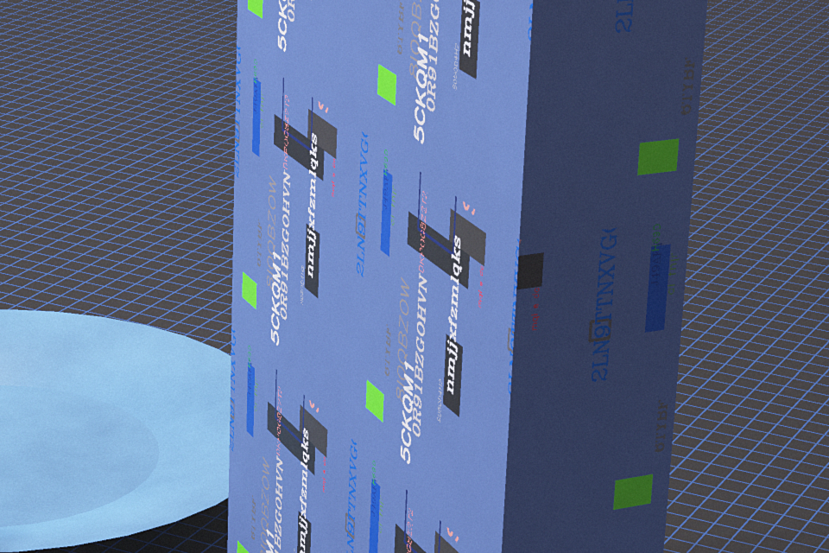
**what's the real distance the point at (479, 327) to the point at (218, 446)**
33.3 cm

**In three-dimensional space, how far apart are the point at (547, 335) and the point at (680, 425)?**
40.6 cm

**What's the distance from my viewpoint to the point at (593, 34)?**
72.0 cm

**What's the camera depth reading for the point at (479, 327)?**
75.9 cm

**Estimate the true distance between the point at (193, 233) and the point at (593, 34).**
64.1 cm

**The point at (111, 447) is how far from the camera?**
108.8 cm

